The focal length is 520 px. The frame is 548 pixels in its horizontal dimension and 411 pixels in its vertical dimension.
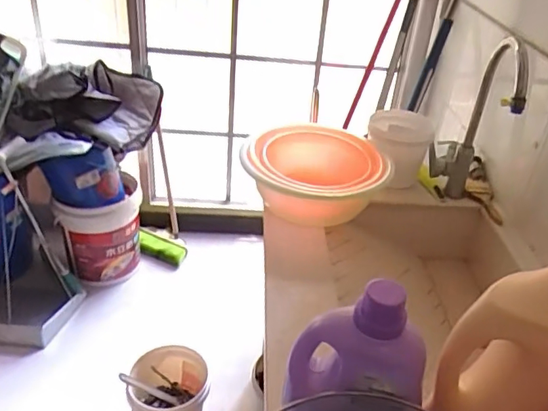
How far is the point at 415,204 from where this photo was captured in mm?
1221

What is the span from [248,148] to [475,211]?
57.8 centimetres

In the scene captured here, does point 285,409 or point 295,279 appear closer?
point 285,409

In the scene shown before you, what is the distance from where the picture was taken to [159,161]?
2.195m

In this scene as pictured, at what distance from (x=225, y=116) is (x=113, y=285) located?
796mm

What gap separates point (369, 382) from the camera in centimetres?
58.6

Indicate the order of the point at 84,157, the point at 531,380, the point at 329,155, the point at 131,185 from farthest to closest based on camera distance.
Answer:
1. the point at 131,185
2. the point at 84,157
3. the point at 329,155
4. the point at 531,380

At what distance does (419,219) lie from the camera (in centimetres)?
123.2

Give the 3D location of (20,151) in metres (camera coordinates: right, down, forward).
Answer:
(-0.803, -0.172, 1.696)

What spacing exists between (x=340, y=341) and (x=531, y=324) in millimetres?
205

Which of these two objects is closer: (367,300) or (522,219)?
(367,300)

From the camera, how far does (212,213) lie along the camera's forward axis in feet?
7.698

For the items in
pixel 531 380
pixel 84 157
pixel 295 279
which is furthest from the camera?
pixel 84 157

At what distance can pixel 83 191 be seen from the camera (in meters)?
1.801

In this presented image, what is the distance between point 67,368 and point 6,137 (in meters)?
0.794

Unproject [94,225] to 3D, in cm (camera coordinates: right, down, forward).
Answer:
(-63.5, 7.1, 188.0)

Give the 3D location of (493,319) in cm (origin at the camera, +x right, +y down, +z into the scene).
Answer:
(23.8, 12.4, 55.1)

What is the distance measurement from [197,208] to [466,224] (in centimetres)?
136.3

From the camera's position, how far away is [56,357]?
1823mm

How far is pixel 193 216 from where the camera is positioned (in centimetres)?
234.5

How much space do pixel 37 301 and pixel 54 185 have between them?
410 mm

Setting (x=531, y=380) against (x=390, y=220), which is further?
(x=390, y=220)

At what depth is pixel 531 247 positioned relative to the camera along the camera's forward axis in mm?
1218
